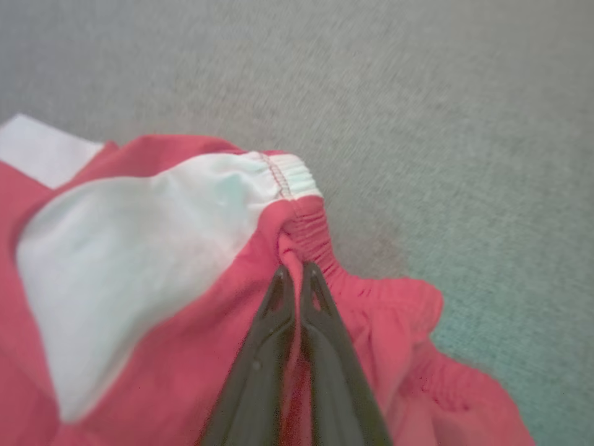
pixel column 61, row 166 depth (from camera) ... 150 mm
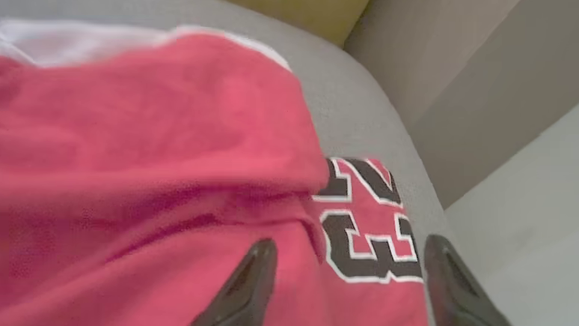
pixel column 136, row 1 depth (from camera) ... 330 mm
